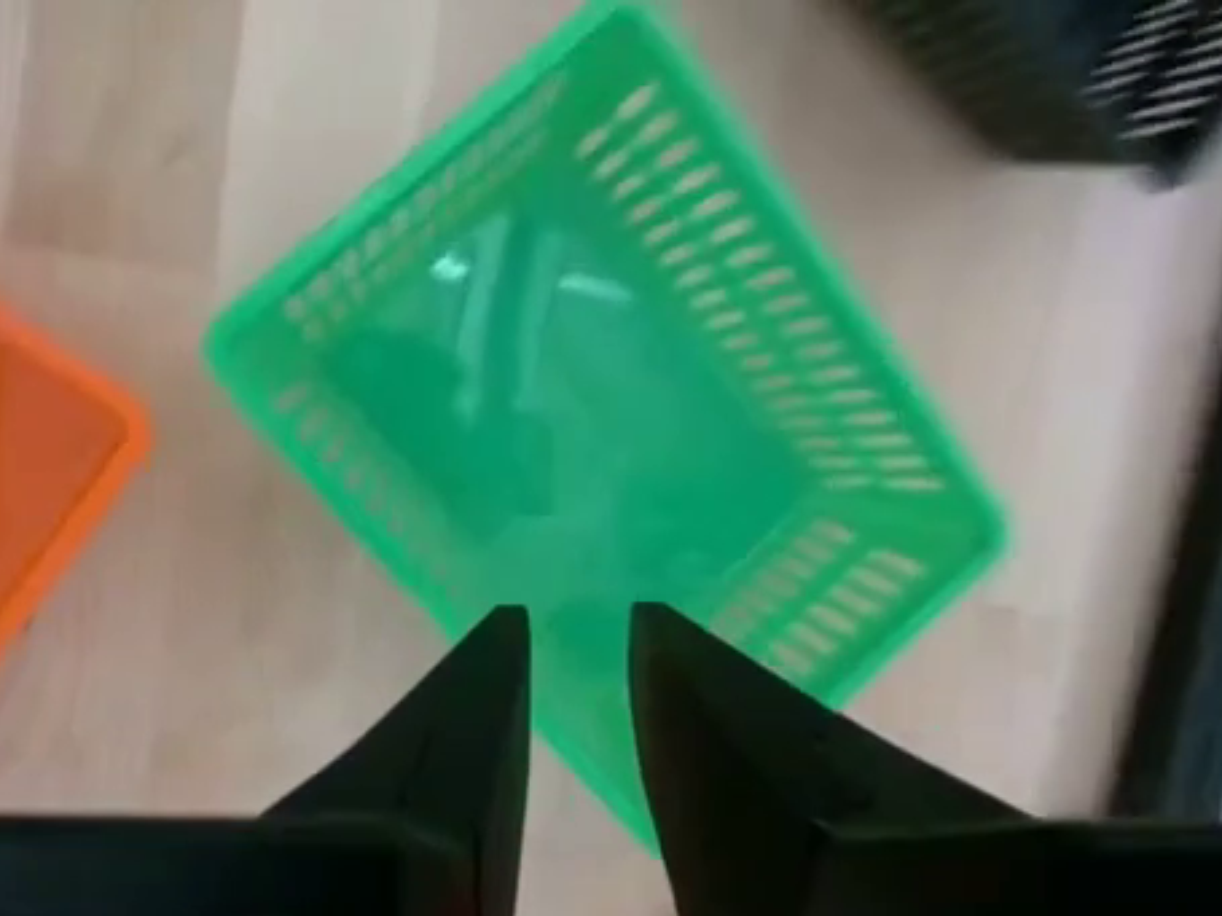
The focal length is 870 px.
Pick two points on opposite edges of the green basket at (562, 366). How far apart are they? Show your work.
Real size ~ 14.7 cm
Opposite edges: (406, 161), (850, 694)
Size in pixels = sqrt((850 - 406)**2 + (694 - 161)**2) = 694 px
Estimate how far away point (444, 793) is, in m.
0.061
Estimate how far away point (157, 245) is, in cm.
20.7
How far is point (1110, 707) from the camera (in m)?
0.273
